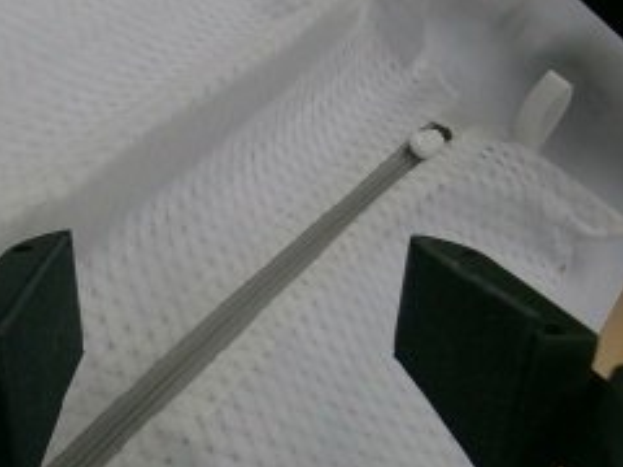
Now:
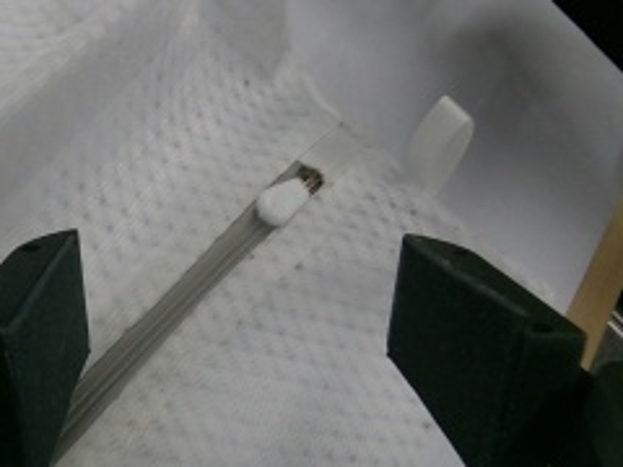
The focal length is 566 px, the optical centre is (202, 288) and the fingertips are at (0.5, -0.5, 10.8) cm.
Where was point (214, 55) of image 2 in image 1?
[373, 45]
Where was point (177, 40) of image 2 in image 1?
[352, 32]
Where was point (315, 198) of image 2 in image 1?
[447, 146]
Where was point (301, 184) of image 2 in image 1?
[438, 134]
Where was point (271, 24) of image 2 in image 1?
[416, 25]
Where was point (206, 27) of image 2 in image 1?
[370, 24]
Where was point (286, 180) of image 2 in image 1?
[427, 130]
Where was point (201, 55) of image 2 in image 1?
[365, 44]
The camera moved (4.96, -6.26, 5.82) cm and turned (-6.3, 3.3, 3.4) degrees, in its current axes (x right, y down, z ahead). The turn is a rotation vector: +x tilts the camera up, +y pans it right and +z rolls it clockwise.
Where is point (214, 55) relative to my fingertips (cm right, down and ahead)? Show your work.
Match in image 1: (373, 45)
Lens distortion: small
Without the rotation = (373, 45) rotated by (6.3, -3.3, -3.4) degrees = (329, -38)
Parallax in x = 329 - 214 = 115 px
Pixels from centre = 329 - 202 = 127 px
Depth = (focal length * move right - pixels from centre * move ahead) / parallax = (566 * 4.96 - 127 * 5.82) / 115 = (2807.36 - 739.14) / 115 = 2068.22 / 115 = 18.0 cm
Right of the camera = (x - centre x) * depth / focal length = (214 - 202) * 18.0 / 566 = 0.4 cm
Down from the camera = (y - centre y) * depth / focal length = (55 - 288) * 18.0 / 566 = -7.4 cm
From the fingertips = (right, down, depth) - fingertips = (0.4, -7.4, 18.0) - (0.5, -0.5, 10.8) = (-0.1, -6.9, 7.2) cm
Between the fingers? no
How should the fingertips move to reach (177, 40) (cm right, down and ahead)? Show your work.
Match in image 1: (352, 32)
Lens distortion: small
Without the rotation = (352, 32) rotated by (6.3, -3.3, -3.4) degrees = (307, -51)
Parallax in x = 307 - 177 = 130 px
Pixels from centre = 307 - 202 = 105 px
Depth = (focal length * move right - pixels from centre * move ahead) / parallax = (566 * 4.96 - 105 * 5.82) / 130 = (2807.36 - 611.1) / 130 = 2196.26 / 130 = 16.9 cm
Right of the camera = (x - centre x) * depth / focal length = (177 - 202) * 16.9 / 566 = -0.7 cm
Down from the camera = (y - centre y) * depth / focal length = (40 - 288) * 16.9 / 566 = -7.4 cm
From the fingertips = (right, down, depth) - fingertips = (-0.7, -7.4, 16.9) - (0.5, -0.5, 10.8) = (-1.2, -6.9, 6.1) cm
Between the fingers? no
